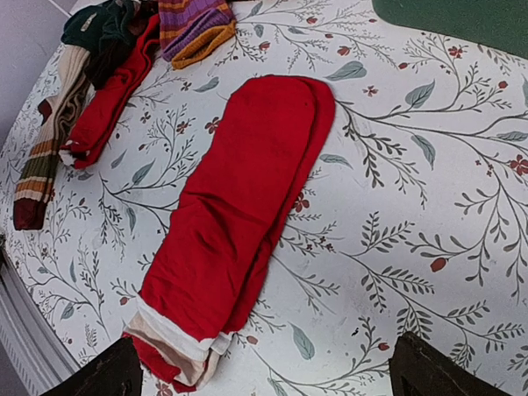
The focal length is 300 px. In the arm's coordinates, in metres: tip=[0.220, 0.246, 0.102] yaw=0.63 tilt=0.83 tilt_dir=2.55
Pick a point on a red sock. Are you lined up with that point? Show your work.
Red sock: at (81, 152)
Where the gripper would land if lowered straight down: (318, 328)
Offset right in the image ≈ -0.245 m
Offset up in the image ≈ 0.174 m
Image right, in the arm's axes = (cos(yaw), sin(yaw)) = (cos(0.63), sin(0.63)) = (0.808, 0.589)
Image up, in the arm's axes = (-sin(yaw), cos(yaw)) = (-0.589, 0.808)
Move = offset right · image right + offset up · image up = -0.245 · (0.808, 0.589) + 0.174 · (-0.589, 0.808) = (-0.300, -0.004) m
New position = tip + move = (0.220, 0.246) + (-0.300, -0.004) = (-0.080, 0.242) m
Length of the move = √((-0.300)² + (-0.004)²) = 0.300 m
Lined up (within 0.02 m)? 0.300 ≥ 0.02, so no
